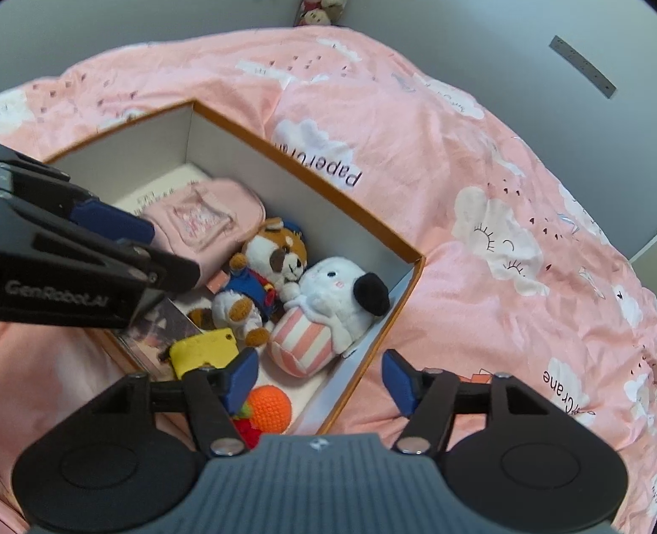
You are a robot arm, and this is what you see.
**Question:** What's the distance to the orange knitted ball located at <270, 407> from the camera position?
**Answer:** Estimated at 21.0 cm.

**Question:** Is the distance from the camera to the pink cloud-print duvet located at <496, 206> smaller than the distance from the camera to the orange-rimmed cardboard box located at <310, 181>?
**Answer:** nope

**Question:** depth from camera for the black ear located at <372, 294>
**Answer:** Its depth is about 25.5 cm.

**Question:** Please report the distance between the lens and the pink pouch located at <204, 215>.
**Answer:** The camera is 28.1 cm from the pink pouch located at <204, 215>.

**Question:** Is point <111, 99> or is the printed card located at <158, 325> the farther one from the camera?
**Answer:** The farther one is point <111, 99>.

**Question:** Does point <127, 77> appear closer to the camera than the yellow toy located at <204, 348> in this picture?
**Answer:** nope

